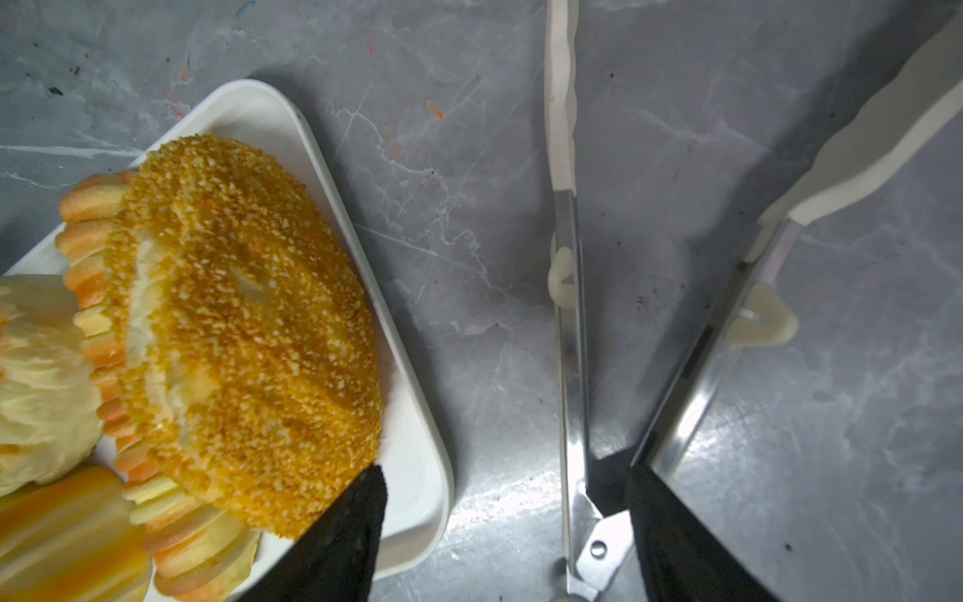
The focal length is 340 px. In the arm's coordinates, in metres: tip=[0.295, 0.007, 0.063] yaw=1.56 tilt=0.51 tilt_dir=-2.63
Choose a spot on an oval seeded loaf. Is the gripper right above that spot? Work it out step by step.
Oval seeded loaf: at (245, 322)
Where the gripper would land: (533, 412)
Error right in the image: about -0.082 m
Error up in the image: about 0.041 m
Image right, in the arm's axes = (cos(yaw), sin(yaw)) = (cos(1.56), sin(1.56)) = (0.011, 1.000)
Image up, in the arm's axes = (-sin(yaw), cos(yaw)) = (-1.000, 0.011)
Move = error right * image right + error up * image up = -0.082 * (0.011, 1.000) + 0.041 * (-1.000, 0.011) = (-0.042, -0.082) m
Goal = tip + move = (0.295, 0.007) + (-0.042, -0.082) = (0.253, -0.075) m
Distance to move = sqrt((-0.042)^2 + (-0.082)^2) = 0.092 m
Lined up (within 0.02 m)? 0.092 >= 0.02, so no
